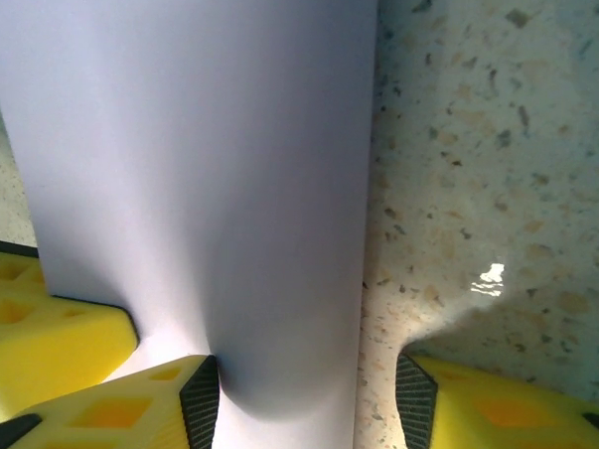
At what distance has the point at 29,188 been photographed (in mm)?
107

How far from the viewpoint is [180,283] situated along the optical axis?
0.335 feet

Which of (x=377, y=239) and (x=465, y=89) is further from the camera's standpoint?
(x=377, y=239)

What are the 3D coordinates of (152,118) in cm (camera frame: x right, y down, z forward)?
(-3.1, -2.2, 8.3)

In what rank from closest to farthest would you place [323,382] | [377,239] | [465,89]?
1. [465,89]
2. [377,239]
3. [323,382]

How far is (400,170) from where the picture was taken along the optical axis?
0.240 ft

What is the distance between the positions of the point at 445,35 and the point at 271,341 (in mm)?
75

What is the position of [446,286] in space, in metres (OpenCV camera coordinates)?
(0.029, 0.012, 0.077)

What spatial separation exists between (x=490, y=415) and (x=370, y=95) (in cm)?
5.9

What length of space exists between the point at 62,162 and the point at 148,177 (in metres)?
0.027

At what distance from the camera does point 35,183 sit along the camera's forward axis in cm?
10.5

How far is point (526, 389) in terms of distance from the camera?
0.070 m

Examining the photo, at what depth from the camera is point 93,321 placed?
10.5 centimetres

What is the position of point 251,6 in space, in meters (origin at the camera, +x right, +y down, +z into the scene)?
(-0.008, -0.036, 0.065)

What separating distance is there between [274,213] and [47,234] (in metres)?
0.075

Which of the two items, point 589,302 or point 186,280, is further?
point 186,280

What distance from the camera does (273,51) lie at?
0.067 m

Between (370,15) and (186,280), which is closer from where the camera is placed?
(370,15)

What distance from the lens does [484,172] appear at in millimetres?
64

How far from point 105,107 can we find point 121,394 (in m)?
0.060

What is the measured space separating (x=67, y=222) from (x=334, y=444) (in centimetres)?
9.9

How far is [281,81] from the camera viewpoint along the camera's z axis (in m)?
0.069

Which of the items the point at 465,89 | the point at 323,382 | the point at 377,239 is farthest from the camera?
the point at 323,382
